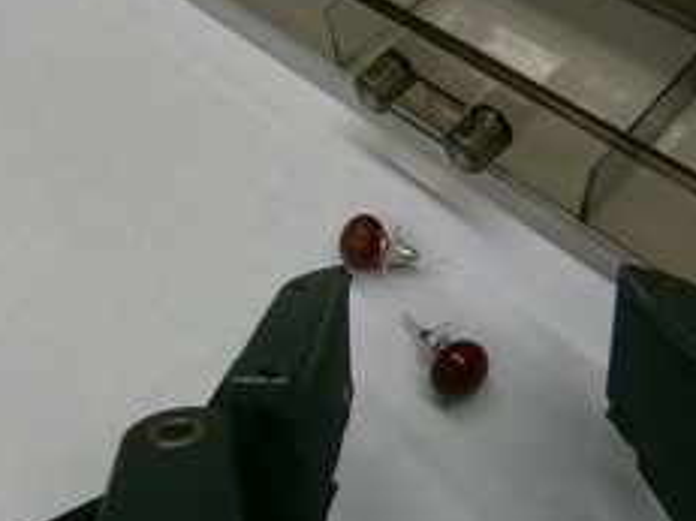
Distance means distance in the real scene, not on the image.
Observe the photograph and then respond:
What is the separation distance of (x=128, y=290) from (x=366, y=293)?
0.162 feet

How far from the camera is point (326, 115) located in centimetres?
15.8

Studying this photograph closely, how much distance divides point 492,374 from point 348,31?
0.082 m

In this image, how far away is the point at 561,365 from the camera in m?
0.117

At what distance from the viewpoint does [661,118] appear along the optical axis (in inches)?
5.28

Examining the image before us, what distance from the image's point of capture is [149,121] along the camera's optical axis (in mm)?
165

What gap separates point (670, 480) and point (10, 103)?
0.172 metres

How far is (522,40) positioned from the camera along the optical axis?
0.161 metres

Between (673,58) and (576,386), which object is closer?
(576,386)

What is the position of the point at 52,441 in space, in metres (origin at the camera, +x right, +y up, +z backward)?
(-0.054, -0.033, -0.126)

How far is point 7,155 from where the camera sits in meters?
0.167

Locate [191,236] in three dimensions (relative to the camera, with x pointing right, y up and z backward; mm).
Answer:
(-33, 5, -146)

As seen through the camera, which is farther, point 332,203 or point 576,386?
point 332,203

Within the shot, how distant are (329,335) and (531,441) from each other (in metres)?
0.050

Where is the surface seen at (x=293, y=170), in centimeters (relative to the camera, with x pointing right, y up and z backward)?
(-1.2, 2.0, -15.1)

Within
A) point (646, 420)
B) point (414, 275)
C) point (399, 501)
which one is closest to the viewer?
point (646, 420)

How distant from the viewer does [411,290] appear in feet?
0.427

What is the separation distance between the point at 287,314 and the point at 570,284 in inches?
2.61

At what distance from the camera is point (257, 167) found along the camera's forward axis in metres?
0.153

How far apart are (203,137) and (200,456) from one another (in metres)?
0.110

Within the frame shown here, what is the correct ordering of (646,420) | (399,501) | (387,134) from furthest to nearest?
(387,134), (399,501), (646,420)

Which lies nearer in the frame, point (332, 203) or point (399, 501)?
point (399, 501)

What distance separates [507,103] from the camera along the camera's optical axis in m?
0.120
